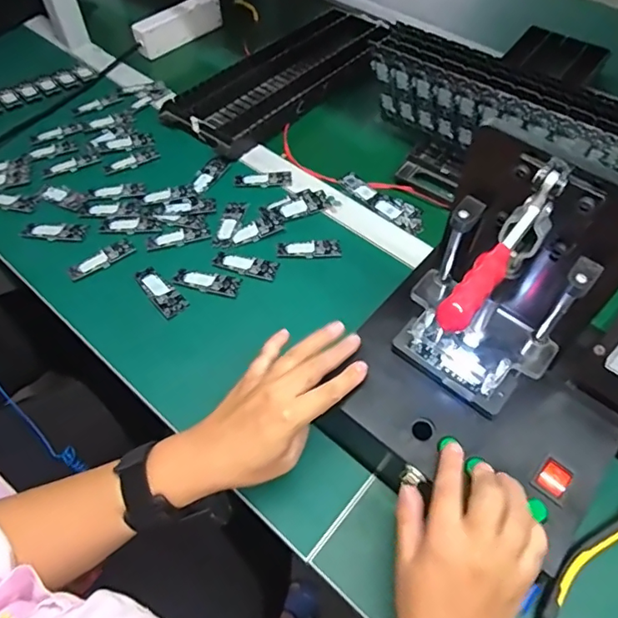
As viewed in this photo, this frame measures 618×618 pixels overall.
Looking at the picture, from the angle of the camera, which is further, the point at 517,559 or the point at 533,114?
the point at 533,114

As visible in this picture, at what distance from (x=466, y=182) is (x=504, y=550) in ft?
0.794

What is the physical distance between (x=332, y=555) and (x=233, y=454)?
12.2 centimetres

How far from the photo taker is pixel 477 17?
1.143 metres

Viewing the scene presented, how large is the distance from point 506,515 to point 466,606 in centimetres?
5.8

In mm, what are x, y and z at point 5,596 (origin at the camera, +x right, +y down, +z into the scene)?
(-177, 168, 318)

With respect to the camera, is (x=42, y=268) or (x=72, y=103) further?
(x=72, y=103)

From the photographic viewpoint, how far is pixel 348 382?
0.407 metres

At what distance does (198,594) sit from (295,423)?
282 mm

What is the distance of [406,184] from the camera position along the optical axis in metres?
0.687

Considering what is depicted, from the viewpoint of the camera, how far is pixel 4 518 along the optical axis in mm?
391

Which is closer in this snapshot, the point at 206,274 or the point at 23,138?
the point at 206,274

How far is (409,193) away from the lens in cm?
67.5

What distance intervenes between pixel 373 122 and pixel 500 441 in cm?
61.3

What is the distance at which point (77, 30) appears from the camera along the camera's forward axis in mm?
883

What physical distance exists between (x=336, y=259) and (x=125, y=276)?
0.238 meters

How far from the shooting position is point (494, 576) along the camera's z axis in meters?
0.323

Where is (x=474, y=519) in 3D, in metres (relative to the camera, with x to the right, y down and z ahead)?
(0.106, 0.134, 0.334)

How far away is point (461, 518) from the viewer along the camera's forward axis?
339 millimetres

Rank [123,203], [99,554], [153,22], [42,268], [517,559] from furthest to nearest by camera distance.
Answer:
[153,22], [123,203], [42,268], [99,554], [517,559]

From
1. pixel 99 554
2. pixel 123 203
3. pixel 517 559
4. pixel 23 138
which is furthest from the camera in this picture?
pixel 23 138

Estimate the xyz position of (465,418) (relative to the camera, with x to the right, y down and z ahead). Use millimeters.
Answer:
(123, 84, 403)

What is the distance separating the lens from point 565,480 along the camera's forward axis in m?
0.373
